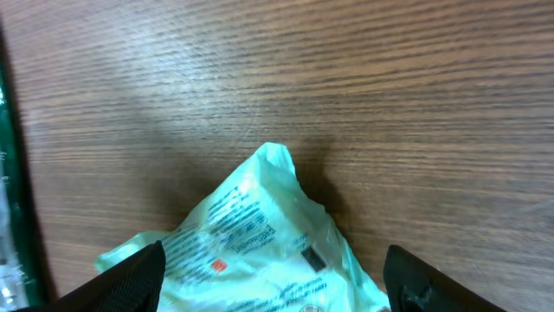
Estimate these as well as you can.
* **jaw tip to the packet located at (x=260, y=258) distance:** 1.6 centimeters
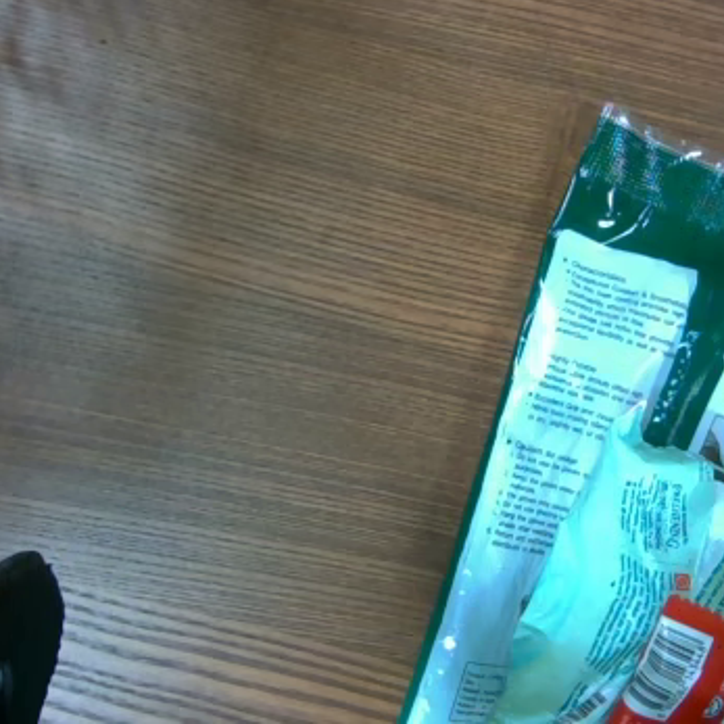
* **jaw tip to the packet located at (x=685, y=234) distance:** 19.4 centimeters
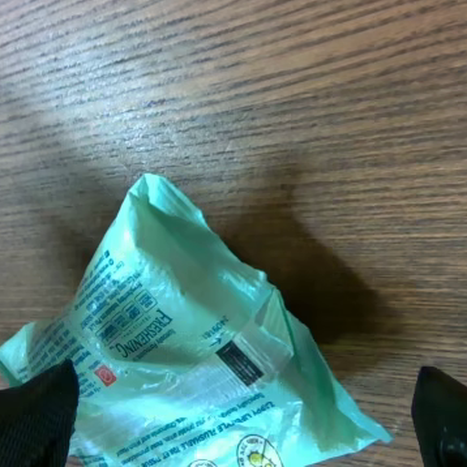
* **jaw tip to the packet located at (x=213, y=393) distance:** 0.9 centimeters
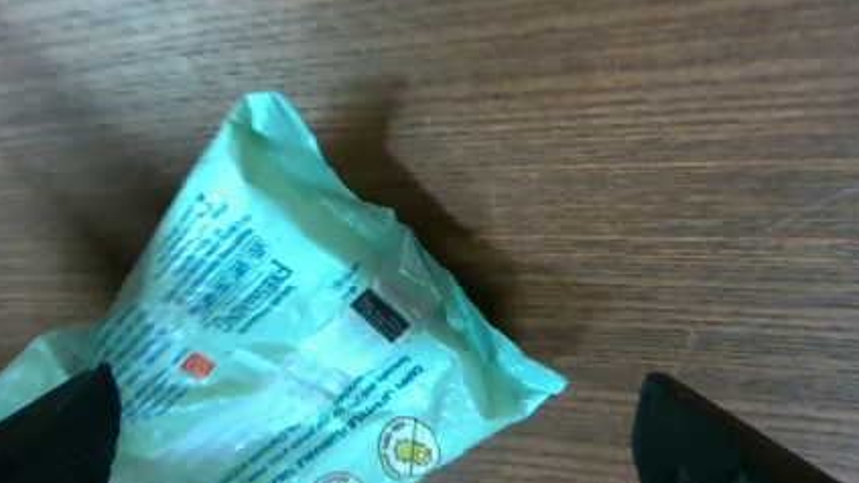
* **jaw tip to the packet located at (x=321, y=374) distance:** 3.0 centimeters
